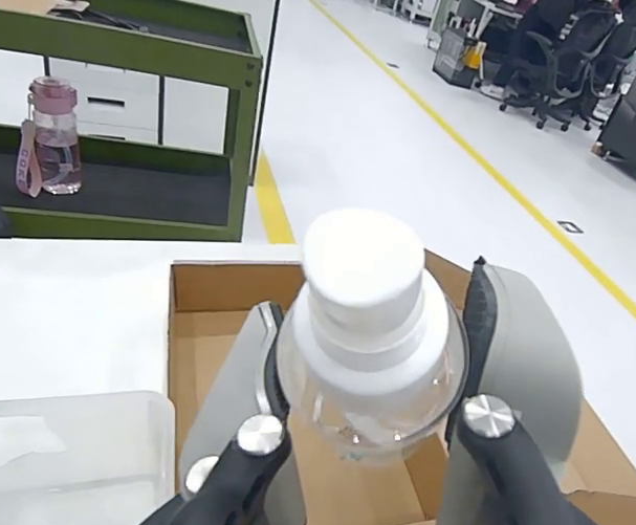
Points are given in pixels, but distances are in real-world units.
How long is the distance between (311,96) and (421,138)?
74.0 centimetres

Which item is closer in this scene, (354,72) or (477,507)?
(477,507)

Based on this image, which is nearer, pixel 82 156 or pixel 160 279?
pixel 160 279

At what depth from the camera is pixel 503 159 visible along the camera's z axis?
3132 millimetres

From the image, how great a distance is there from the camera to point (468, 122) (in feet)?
11.894

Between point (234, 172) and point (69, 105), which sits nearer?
point (234, 172)

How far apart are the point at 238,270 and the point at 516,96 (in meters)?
4.378

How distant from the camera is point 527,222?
7.907 feet

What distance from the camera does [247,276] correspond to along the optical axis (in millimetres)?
572

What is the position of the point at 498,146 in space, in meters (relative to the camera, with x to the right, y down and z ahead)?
(1.192, -0.785, 3.314)

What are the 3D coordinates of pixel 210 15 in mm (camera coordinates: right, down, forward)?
(-218, -497, 1089)

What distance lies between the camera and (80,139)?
120.4cm

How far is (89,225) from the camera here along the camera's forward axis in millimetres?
955

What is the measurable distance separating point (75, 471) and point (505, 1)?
4786mm

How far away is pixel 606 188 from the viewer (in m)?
3.159

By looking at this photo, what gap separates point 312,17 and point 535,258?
4115 millimetres

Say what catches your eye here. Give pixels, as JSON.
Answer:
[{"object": "clear bottle", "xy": [368, 268]}]

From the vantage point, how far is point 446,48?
459.9cm
